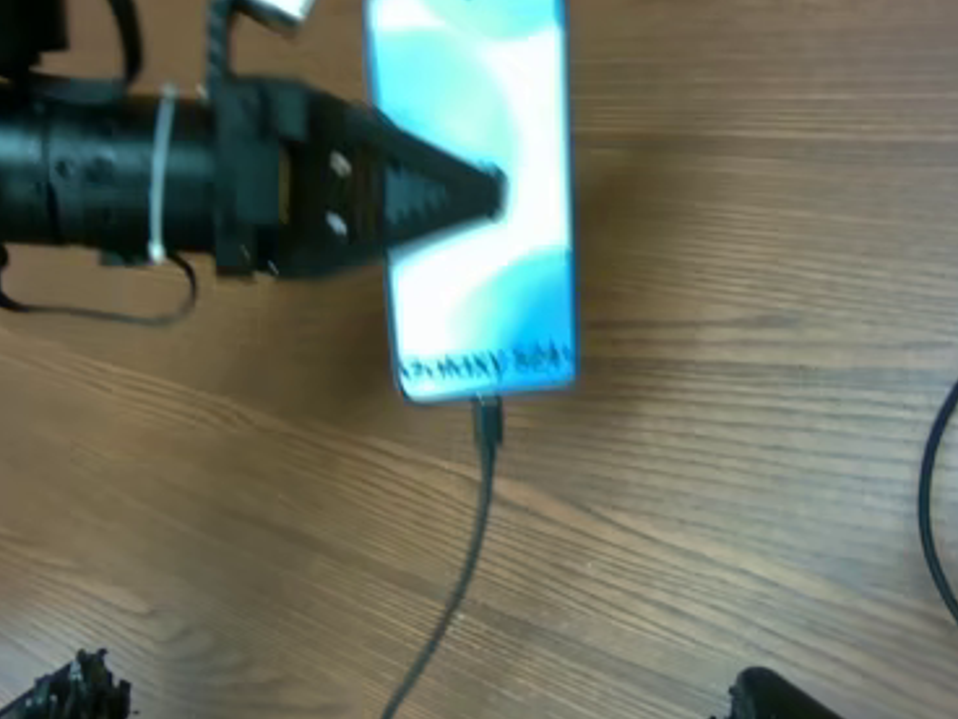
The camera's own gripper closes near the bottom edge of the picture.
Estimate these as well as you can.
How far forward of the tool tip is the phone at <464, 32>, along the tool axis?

0.265 meters

